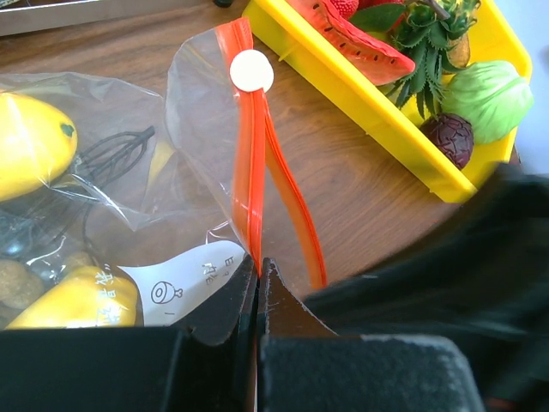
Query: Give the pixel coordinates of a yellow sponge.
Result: yellow sponge not visible
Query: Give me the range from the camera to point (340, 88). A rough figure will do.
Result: 33 cm
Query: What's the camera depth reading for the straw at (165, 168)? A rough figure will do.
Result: not in this picture
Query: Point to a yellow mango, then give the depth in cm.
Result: (30, 146), 18 cm
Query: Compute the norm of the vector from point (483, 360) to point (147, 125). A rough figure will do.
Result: 26 cm
